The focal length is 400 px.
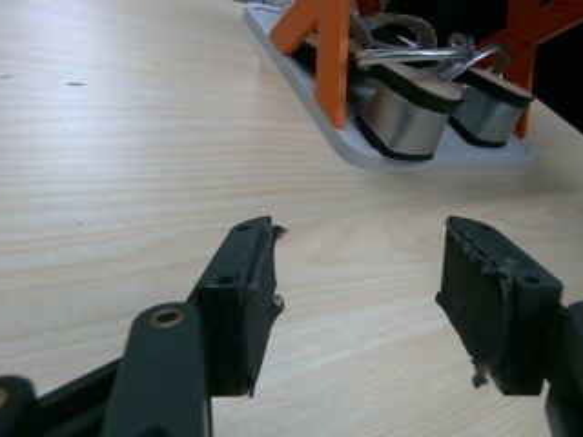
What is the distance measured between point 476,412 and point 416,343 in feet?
0.128

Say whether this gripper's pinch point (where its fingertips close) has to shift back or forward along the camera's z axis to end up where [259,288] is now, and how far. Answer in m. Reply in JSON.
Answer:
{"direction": "back", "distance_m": 0.030}

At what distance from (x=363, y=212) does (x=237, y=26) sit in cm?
25.8

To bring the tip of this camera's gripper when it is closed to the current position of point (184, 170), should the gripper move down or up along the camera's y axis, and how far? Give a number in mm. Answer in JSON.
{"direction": "up", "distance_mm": 34}

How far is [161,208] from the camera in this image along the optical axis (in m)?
0.199

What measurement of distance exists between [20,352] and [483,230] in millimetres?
148

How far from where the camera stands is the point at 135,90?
26.4 centimetres

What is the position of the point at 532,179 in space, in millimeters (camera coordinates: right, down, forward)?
(237, -39, 366)

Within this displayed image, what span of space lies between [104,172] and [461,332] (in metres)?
0.182

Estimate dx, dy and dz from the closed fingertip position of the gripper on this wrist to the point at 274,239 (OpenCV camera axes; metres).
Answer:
(-0.024, -0.002, -0.005)

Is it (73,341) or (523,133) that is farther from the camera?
(523,133)

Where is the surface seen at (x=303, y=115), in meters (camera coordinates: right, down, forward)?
(0.010, -0.081, 0.311)

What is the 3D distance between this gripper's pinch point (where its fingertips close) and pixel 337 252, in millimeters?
104

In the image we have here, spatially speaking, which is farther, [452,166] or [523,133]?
[523,133]

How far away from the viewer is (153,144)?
0.231 metres

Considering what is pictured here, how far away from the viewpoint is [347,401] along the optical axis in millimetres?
156

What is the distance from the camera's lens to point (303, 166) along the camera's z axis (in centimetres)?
26.2

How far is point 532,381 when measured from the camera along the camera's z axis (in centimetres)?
7.1

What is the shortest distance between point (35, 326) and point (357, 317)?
0.128 meters

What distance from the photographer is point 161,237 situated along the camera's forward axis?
187 millimetres

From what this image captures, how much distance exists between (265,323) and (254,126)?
0.685 ft

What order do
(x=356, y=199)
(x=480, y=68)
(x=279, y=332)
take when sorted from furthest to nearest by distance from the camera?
(x=480, y=68) > (x=356, y=199) > (x=279, y=332)

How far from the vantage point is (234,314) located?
72 millimetres

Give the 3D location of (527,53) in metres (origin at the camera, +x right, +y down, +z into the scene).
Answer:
(0.238, -0.167, 0.376)

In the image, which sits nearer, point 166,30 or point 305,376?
point 305,376

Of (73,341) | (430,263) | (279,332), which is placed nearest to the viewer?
(73,341)

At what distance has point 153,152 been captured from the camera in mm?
227
